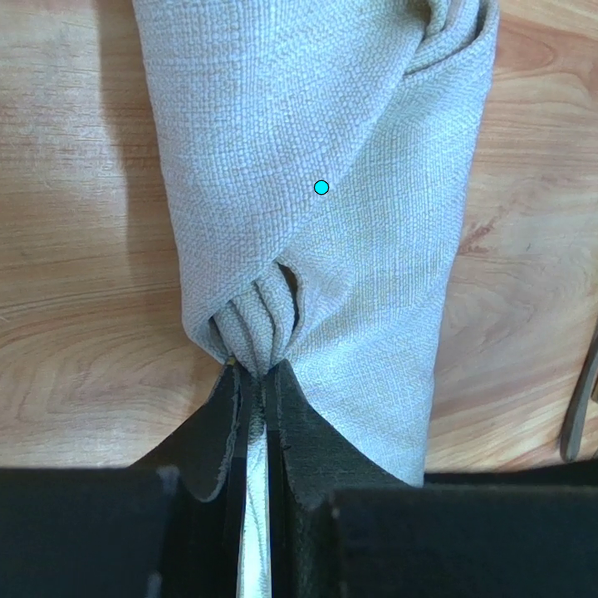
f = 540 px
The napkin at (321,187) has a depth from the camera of 12.1 centimetres.
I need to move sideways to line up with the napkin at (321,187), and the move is 1.4 centimetres right.
